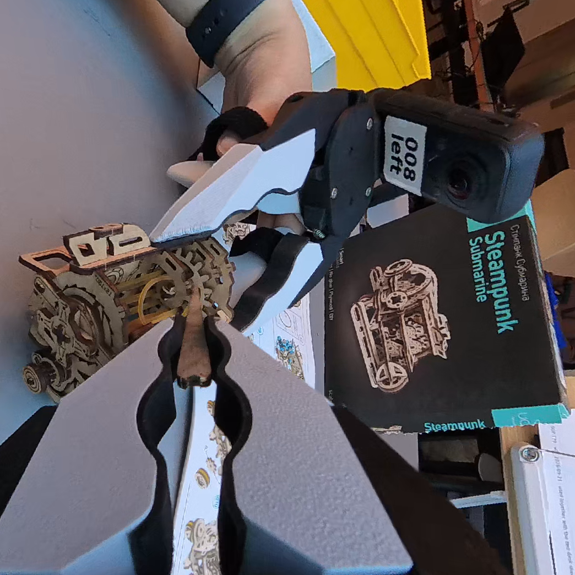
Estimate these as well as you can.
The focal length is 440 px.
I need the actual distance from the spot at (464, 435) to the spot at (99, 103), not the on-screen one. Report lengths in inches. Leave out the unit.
73.4
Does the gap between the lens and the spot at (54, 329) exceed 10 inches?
Nope
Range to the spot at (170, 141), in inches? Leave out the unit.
12.6
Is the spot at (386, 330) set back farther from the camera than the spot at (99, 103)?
Yep
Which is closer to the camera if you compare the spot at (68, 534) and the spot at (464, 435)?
spot at (68, 534)
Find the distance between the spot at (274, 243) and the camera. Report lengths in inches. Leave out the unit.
11.0
